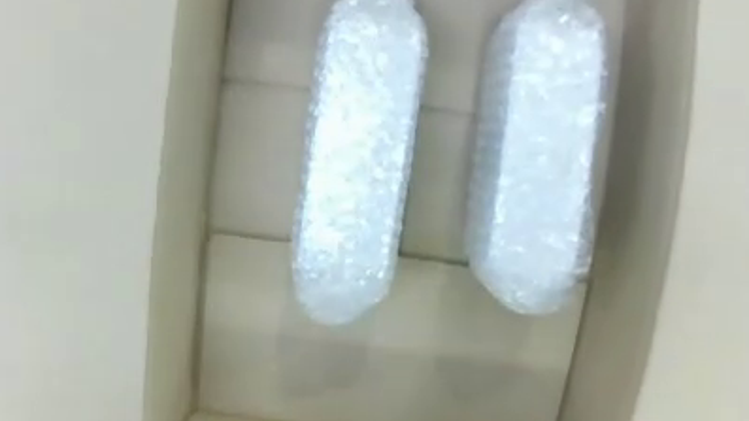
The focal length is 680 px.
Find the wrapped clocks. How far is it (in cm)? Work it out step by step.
Location: (359, 150)
Endpoints: (304, 145), (412, 161)
Span in the image = √((412 - 304)² + (161 - 145)²) = 109 px
Actual span ≈ 5.5 cm
Depth = focal length × actual span / span in the image = 680 × 5.5 / 109 = 34.3 cm
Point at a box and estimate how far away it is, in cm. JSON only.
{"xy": [66, 167], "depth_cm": 32.0}
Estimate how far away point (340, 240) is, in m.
0.344
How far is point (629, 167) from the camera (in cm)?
36.2
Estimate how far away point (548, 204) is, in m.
0.323
